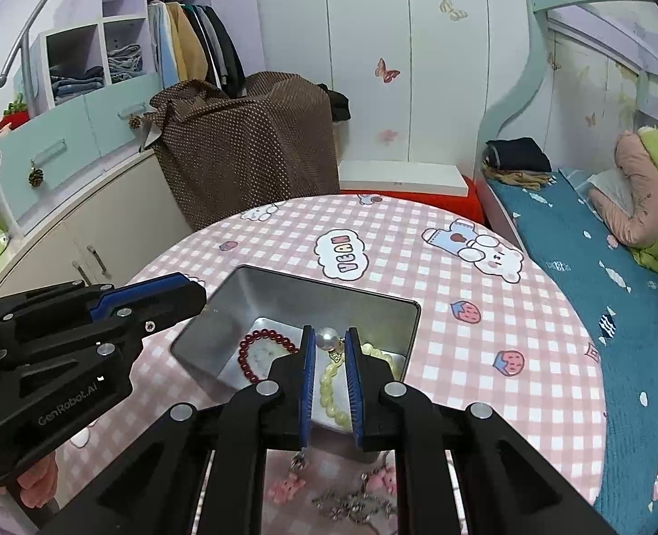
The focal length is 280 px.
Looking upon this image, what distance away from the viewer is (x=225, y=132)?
2.344 feet

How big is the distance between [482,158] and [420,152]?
0.333 m

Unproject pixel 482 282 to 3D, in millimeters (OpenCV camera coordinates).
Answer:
(165, 16, 269)

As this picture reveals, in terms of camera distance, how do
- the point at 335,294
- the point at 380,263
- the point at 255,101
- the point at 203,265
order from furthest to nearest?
the point at 255,101 > the point at 203,265 > the point at 380,263 > the point at 335,294

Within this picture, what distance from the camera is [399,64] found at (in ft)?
3.491

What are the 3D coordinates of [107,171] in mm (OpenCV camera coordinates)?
(-734, -317, 673)

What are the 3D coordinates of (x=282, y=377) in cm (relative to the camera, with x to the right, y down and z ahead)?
(-1.6, 3.7, 8.8)

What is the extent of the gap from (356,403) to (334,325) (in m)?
0.144

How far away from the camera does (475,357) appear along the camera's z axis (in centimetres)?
20.4

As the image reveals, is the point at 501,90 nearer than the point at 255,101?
No

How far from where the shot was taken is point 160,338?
0.807 feet

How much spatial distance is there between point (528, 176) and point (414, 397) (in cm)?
134.3

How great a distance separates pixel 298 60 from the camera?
1.132 metres

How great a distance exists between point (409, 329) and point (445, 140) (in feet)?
4.580

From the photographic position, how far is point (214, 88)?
0.928 meters

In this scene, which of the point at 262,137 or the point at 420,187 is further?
the point at 420,187

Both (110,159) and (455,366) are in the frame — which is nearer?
(455,366)

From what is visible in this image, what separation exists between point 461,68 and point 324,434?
150.0 centimetres

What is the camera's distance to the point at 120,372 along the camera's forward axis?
69 mm

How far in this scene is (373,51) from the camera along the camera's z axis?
3.430 feet

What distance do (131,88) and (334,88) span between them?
3.158ft

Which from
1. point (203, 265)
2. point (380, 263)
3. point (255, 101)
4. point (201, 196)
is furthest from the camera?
point (201, 196)

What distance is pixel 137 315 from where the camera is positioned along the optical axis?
98 mm
